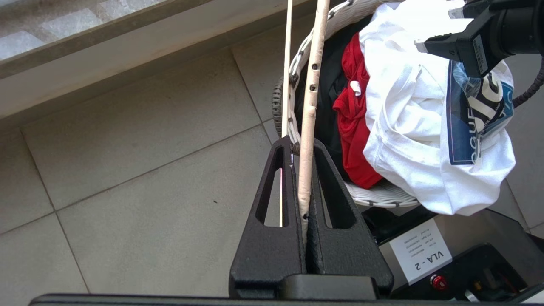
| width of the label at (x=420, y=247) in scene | 97 mm |
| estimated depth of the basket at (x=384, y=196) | 479 mm |
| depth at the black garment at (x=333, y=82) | 465 mm |
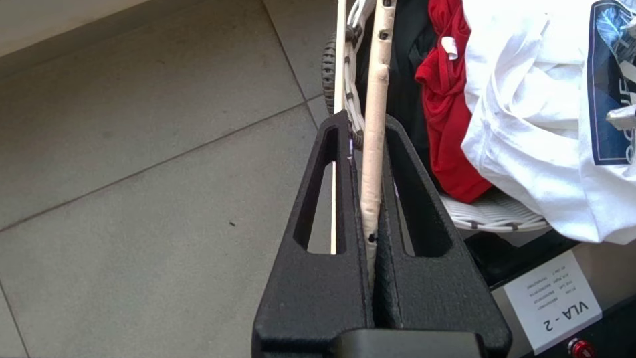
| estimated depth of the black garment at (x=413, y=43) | 477 mm |
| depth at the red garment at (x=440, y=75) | 456 mm |
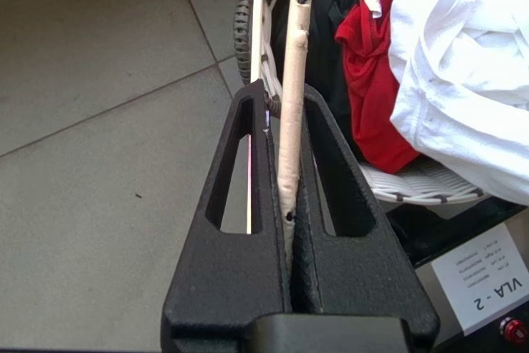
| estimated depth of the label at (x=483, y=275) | 534 mm |
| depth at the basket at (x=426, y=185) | 481 mm |
